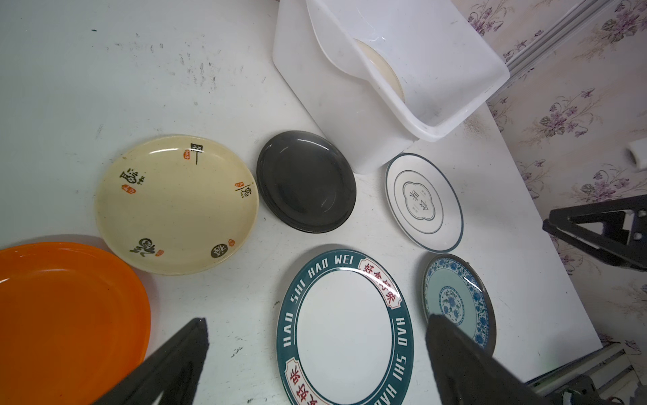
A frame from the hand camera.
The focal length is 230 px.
Prompt: Should a helper move the cream lettered plate seen at (176, 203) left or right, as seen here, to put it in line with the gripper?
Response: Right

Prompt: The cream lettered plate seen at (176, 203) stays where it is. Does the black plate seen at (304, 173) need to be moved left or right to reach it?
Response: Left

